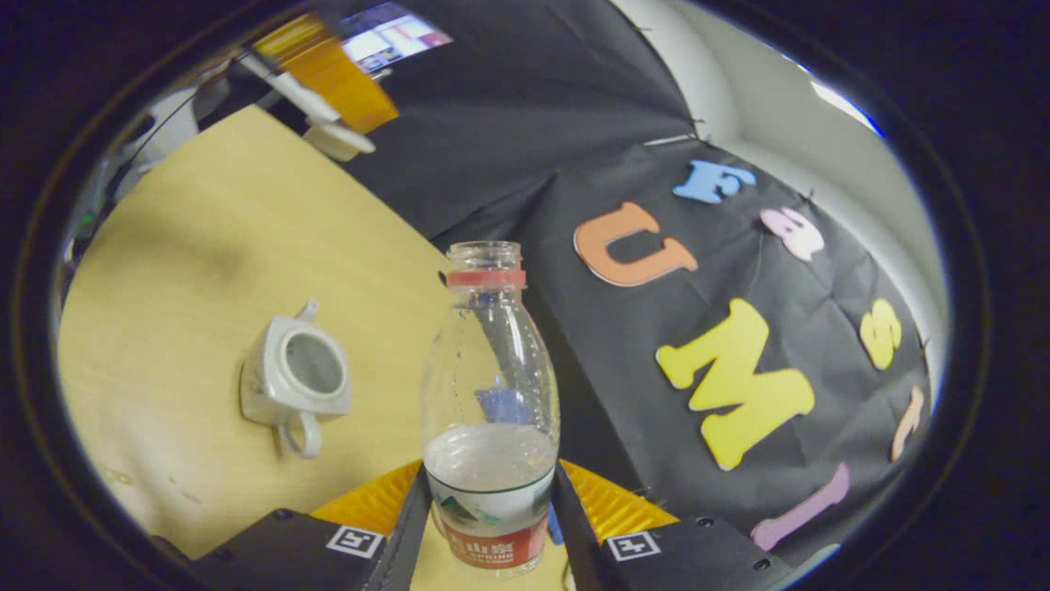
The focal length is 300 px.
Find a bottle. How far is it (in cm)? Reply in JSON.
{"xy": [489, 388], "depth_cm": 10.4}
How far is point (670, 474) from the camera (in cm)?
48.9
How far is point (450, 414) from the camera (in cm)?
10.7
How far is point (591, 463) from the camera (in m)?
0.577
